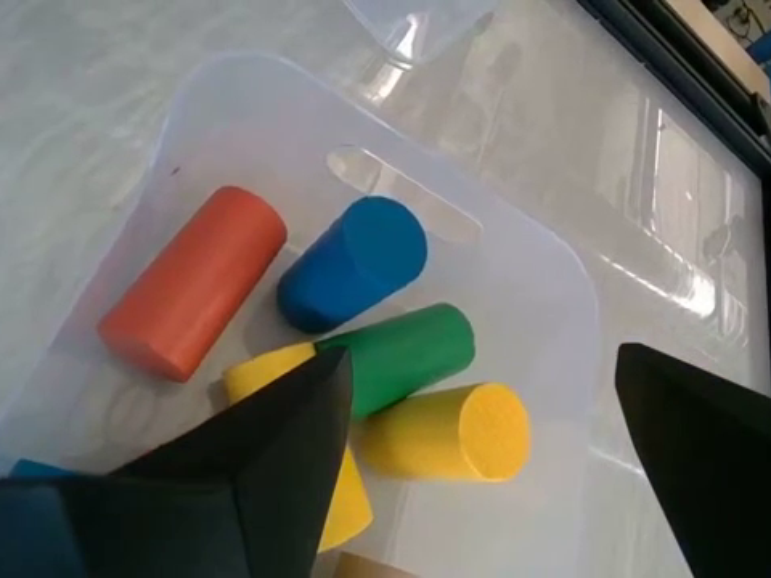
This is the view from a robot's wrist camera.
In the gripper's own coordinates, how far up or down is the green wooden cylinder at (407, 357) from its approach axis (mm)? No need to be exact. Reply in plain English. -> Shift 32 mm down.
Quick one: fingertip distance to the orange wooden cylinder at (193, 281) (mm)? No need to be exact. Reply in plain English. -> Around 93 mm, I'd say.
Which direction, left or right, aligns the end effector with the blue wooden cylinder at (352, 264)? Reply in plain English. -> Left, that's it.
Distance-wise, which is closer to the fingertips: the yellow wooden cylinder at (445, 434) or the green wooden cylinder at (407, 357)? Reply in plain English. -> The closer one is the yellow wooden cylinder.
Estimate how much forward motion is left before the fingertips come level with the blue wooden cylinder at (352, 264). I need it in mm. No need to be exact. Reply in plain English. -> 48 mm.
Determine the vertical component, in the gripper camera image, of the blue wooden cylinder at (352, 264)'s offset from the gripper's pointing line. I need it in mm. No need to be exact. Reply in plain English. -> That's 10 mm up, gripper frame.
